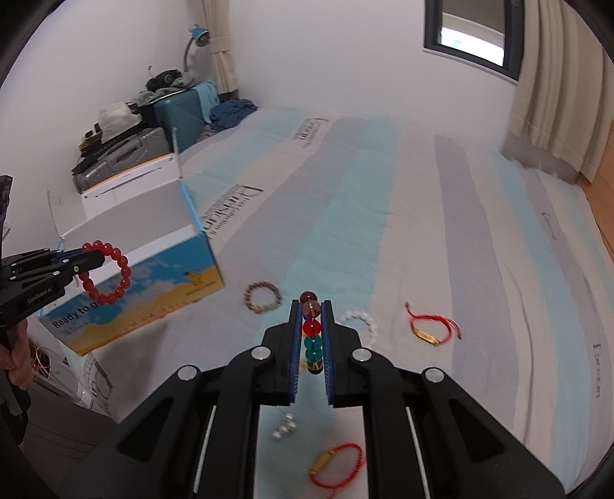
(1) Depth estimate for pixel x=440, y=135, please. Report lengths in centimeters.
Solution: 88.1
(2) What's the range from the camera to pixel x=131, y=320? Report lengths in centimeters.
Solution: 28.4
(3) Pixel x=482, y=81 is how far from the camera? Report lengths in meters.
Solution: 0.647
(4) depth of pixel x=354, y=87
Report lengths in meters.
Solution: 0.915
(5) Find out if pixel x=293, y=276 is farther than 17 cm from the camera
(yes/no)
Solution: Yes.
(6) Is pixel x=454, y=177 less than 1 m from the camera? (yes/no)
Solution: Yes.
